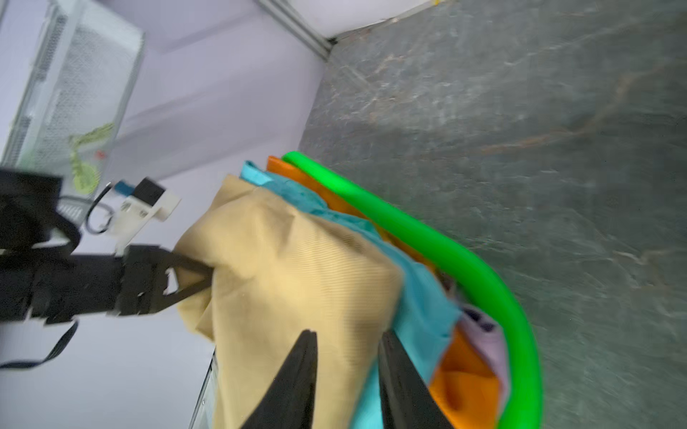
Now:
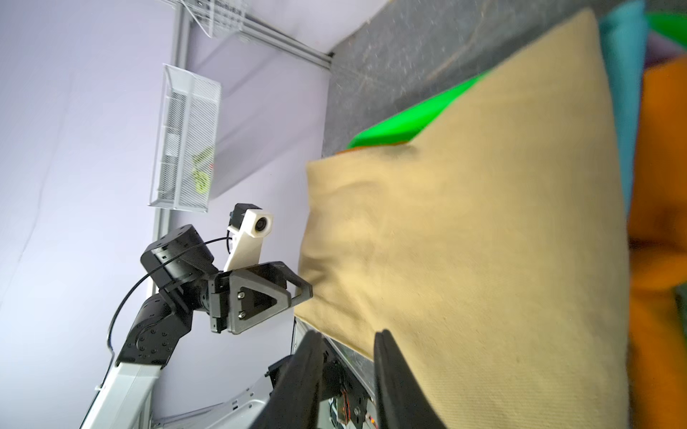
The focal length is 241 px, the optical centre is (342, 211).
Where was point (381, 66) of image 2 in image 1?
[404, 92]
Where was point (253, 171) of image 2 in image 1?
[189, 168]
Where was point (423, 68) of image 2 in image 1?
[476, 129]
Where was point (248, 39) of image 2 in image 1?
out of view
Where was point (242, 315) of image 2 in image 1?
moved
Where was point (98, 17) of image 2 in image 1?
out of view
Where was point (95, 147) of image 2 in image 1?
out of view
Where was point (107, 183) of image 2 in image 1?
out of view
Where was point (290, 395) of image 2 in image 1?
on the gripper
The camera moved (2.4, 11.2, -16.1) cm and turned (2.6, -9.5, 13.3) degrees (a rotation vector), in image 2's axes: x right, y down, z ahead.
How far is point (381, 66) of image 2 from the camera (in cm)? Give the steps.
Match in image 1: (404, 92)
Lens distortion: small, but non-square pixels can throw off triangulation
Depth ≈ 48.0 cm
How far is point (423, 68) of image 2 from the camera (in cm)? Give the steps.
Match in image 1: (476, 129)
Lens distortion: small, but non-square pixels can throw off triangulation
Depth ≈ 38.4 cm
